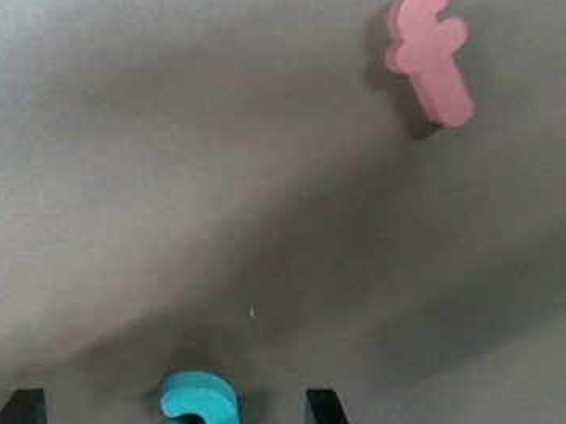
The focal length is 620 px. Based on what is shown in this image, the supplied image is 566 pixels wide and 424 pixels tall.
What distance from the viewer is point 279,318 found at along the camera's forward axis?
0.162 m

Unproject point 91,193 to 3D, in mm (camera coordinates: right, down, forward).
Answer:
(-46, -4, 144)

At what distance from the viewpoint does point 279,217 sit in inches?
6.06

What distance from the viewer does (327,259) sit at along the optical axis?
0.159 metres

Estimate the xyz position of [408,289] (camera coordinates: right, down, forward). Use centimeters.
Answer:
(3.2, 2.0, 16.6)

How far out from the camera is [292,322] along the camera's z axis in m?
0.163

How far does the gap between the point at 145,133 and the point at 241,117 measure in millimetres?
23

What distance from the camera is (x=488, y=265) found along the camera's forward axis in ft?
0.550

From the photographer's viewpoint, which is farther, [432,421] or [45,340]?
[432,421]

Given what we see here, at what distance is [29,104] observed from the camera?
13.6cm

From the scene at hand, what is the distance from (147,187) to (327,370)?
6.9 centimetres

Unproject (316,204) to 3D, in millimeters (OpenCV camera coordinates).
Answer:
(8, -2, 155)

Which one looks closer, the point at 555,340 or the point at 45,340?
the point at 45,340

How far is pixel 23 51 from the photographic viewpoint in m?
0.132

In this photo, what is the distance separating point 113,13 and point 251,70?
34 millimetres

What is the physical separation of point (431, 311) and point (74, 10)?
117mm

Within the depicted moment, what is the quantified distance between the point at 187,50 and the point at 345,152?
4.5cm

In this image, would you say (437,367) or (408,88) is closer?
(408,88)

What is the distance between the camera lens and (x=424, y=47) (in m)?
0.141

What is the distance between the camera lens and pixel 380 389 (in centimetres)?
17.3
